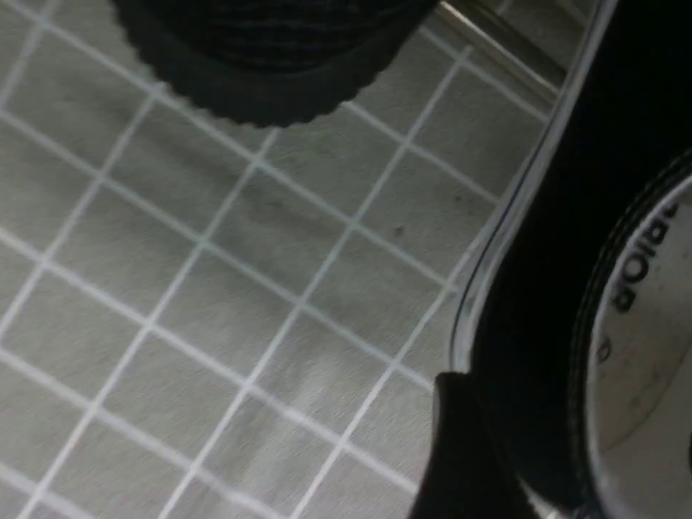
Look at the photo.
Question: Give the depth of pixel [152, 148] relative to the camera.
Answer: 261 mm

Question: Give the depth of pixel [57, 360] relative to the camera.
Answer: 258 mm

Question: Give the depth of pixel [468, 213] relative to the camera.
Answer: 275 mm

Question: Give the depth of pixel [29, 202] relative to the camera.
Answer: 255 mm

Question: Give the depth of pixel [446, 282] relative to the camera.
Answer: 274 mm

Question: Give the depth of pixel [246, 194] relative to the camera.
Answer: 265 mm

